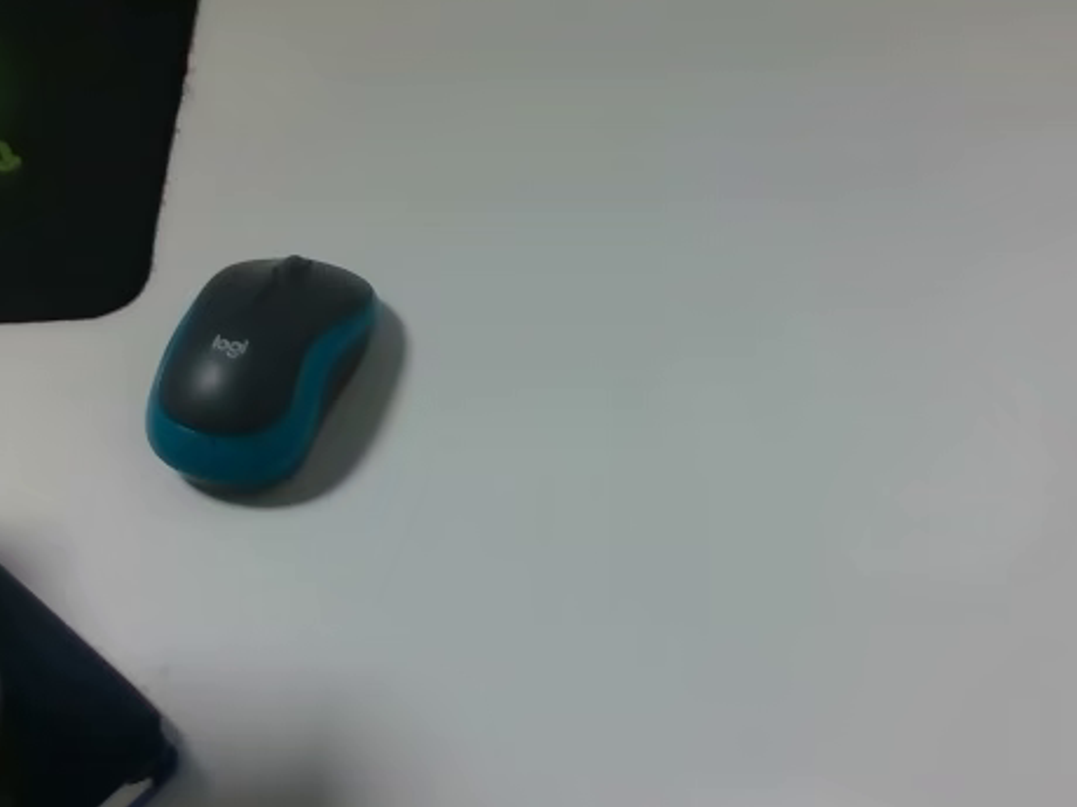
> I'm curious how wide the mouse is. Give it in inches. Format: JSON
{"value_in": 2.1}
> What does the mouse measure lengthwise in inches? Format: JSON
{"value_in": 3.3}
